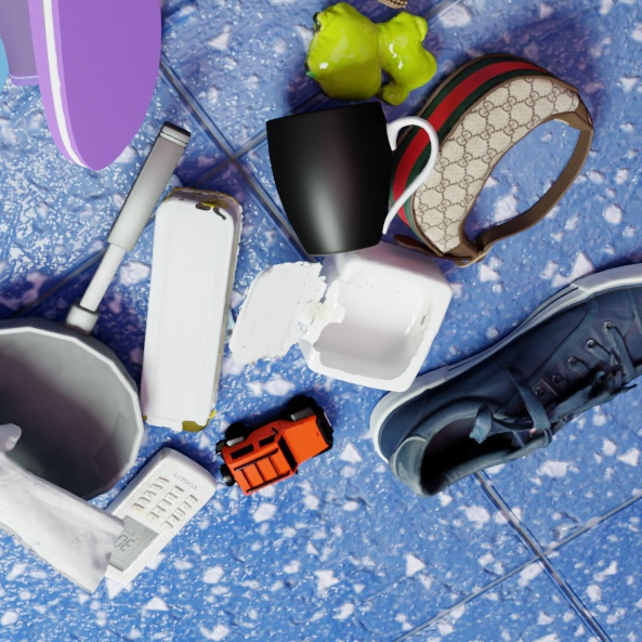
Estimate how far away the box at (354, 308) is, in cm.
77.3
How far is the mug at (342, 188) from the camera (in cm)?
70.6
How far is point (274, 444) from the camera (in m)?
0.813
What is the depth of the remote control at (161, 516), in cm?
86.8
